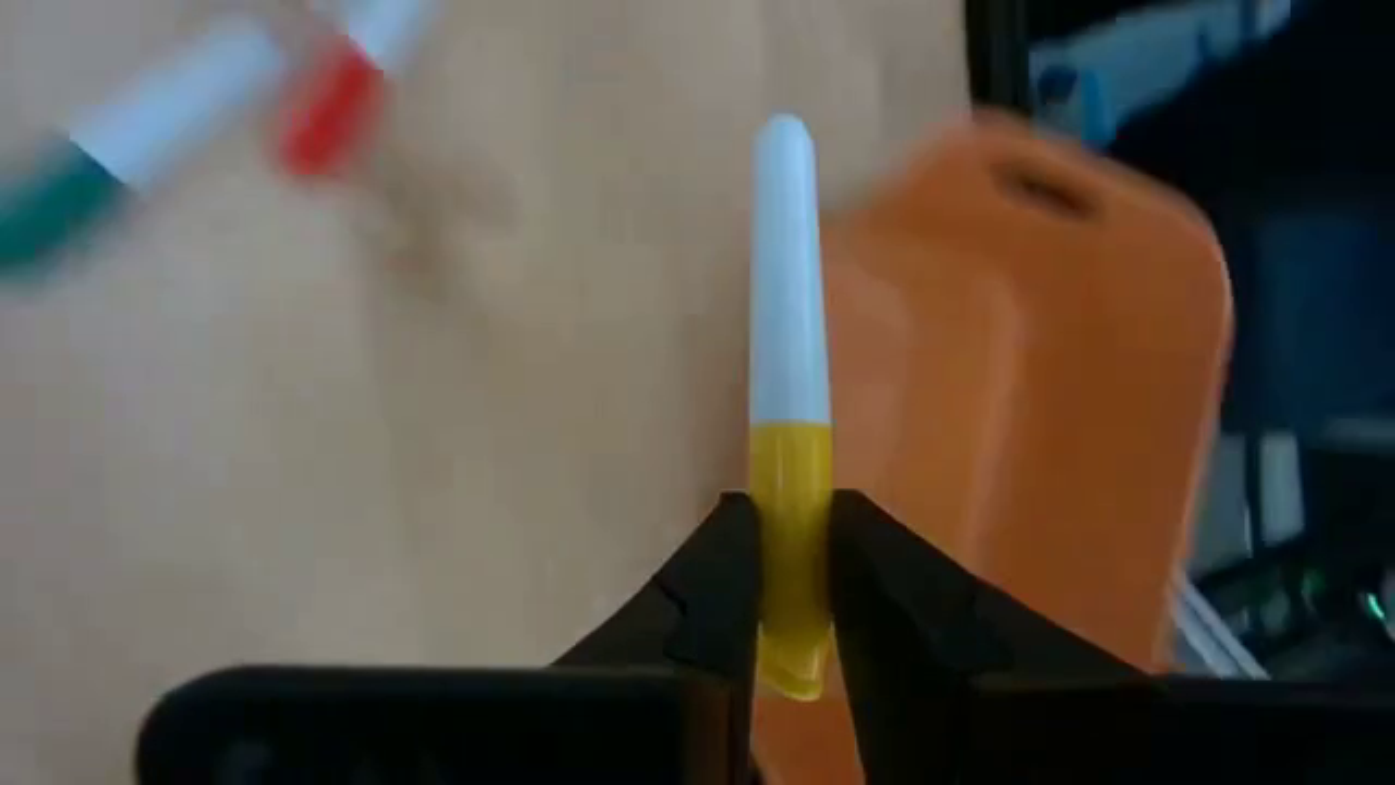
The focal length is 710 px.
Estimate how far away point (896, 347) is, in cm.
27.7
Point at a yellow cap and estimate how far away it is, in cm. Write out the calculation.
Pixel: (792, 502)
Edge pixels: (790, 424), (790, 696)
Apparent size = 696 - 424 = 272 px
Physical size ~ 3.5 cm
Distance from the camera = focal length * physical size / apparent size = 710 * 3.5 / 272 = 9.1 cm
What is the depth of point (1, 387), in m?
0.165
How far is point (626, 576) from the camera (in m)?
0.239
